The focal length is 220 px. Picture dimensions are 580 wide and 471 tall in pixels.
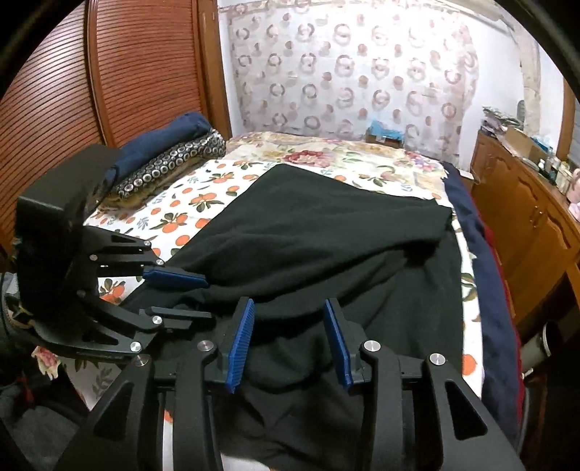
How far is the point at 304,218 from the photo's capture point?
221mm

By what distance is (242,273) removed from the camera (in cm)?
17.7

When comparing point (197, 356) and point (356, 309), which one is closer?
point (197, 356)

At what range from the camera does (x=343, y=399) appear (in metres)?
0.109

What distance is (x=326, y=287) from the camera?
16.1cm

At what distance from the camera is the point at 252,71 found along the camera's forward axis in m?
1.624

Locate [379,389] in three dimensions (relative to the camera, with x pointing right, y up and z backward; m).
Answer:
(0.027, -0.042, -0.054)

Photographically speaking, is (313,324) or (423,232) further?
(423,232)

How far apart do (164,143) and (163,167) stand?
6.1cm

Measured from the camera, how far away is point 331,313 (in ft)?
0.334

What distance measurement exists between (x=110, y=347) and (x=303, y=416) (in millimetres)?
120

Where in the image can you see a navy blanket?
(486, 275)

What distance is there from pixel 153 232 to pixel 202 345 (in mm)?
271

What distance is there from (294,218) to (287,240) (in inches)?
2.05

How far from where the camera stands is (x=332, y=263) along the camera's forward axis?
0.544ft

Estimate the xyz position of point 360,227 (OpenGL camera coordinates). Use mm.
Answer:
(65, 18, -196)

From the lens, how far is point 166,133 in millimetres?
378

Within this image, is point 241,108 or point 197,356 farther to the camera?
point 241,108
